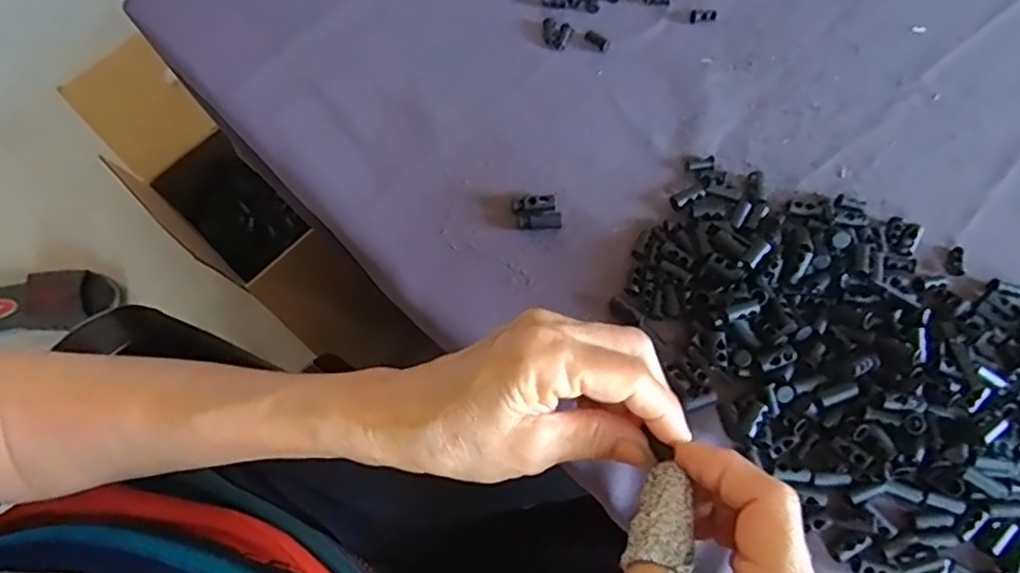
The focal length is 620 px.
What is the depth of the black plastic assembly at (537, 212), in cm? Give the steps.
Endpoints: (513, 212), (560, 212)
Actual size ~ 2.7 cm
Size in the image = 560 - 513 = 47 px
Depth = focal length * actual size / size in the image = 620 * 2.7 / 47 = 35.6 cm
